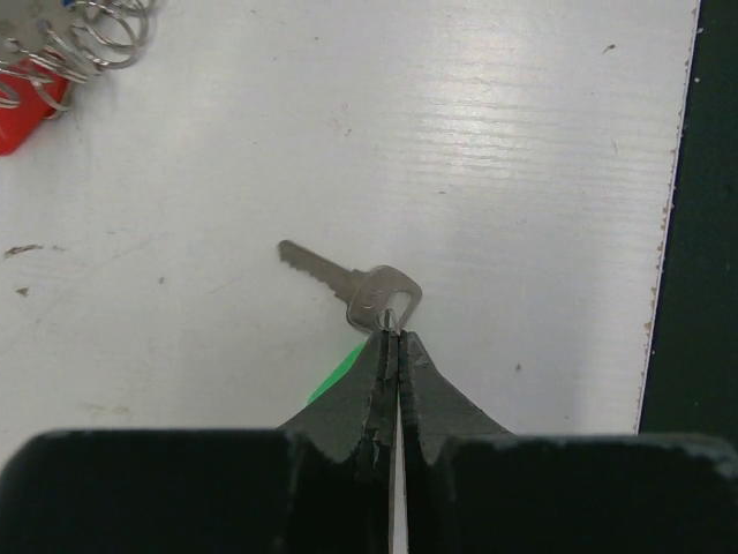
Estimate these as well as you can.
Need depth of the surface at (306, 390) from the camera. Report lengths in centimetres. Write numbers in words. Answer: eighteen centimetres
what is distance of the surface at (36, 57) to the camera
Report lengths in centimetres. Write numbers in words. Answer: eighteen centimetres
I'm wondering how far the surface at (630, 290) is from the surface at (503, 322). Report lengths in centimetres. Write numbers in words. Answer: four centimetres
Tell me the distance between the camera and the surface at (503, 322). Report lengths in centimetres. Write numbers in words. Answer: sixteen centimetres
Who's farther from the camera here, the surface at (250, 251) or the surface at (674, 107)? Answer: the surface at (250, 251)
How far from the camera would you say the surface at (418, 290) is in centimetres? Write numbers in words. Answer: seventeen centimetres
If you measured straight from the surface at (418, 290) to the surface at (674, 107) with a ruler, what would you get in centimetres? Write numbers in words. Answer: ten centimetres
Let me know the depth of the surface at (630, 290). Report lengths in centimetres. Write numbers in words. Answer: fifteen centimetres
